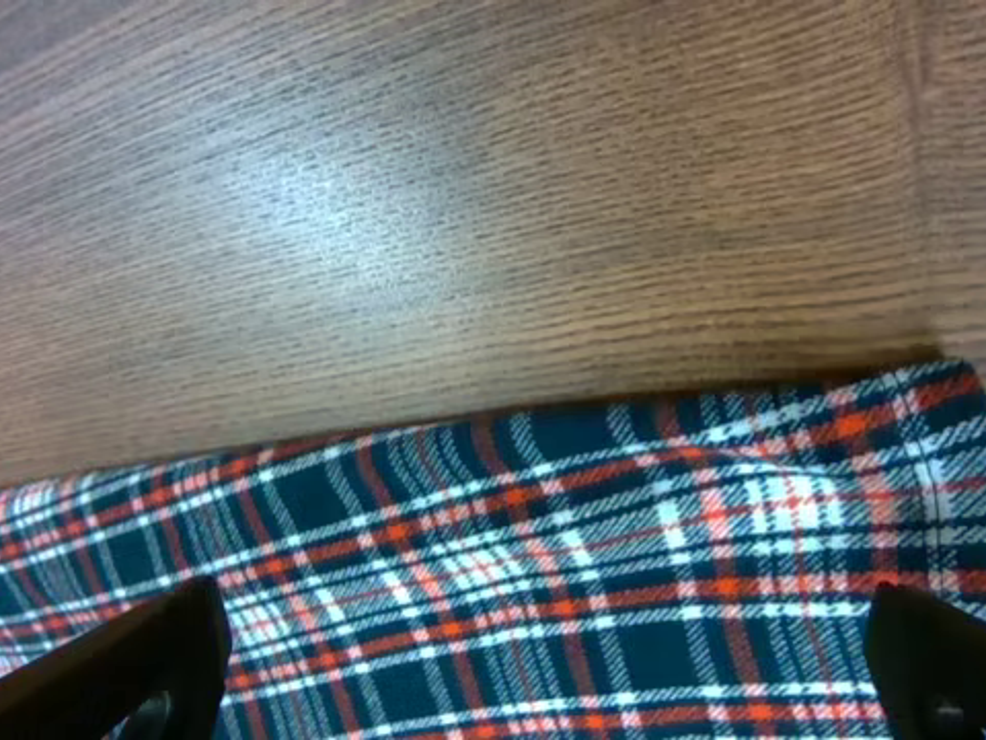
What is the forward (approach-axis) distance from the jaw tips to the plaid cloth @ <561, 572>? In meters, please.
The plaid cloth @ <561, 572>: 0.075 m.
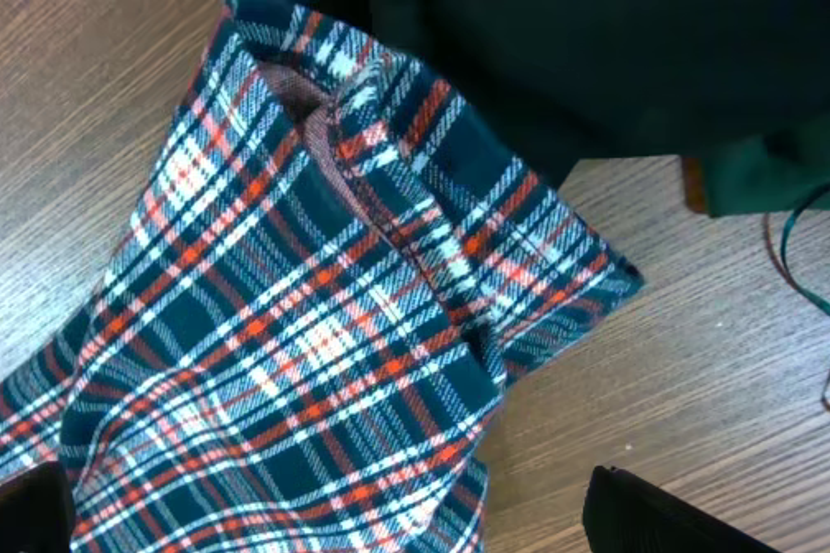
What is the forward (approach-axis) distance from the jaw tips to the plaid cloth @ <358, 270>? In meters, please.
The plaid cloth @ <358, 270>: 0.081 m.
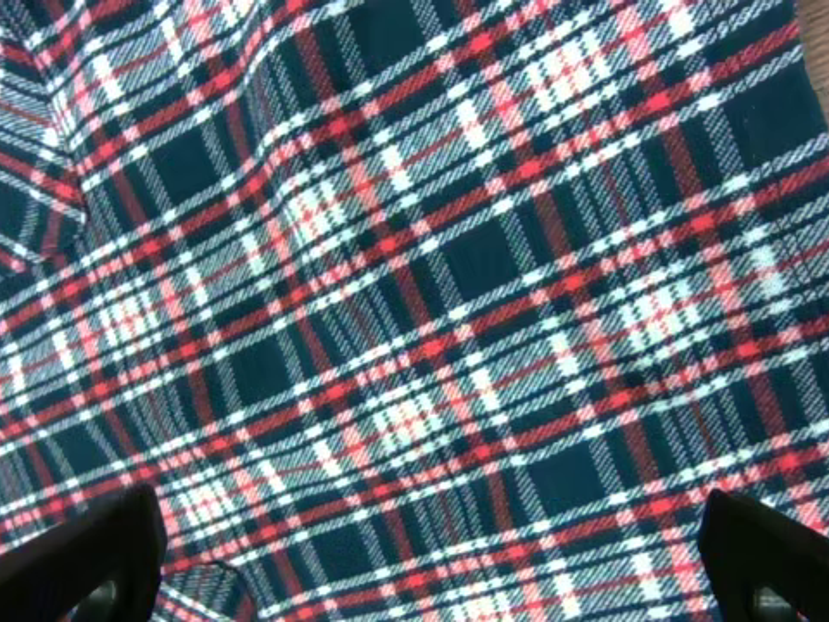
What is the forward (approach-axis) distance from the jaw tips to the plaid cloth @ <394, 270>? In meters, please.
The plaid cloth @ <394, 270>: 0.097 m.
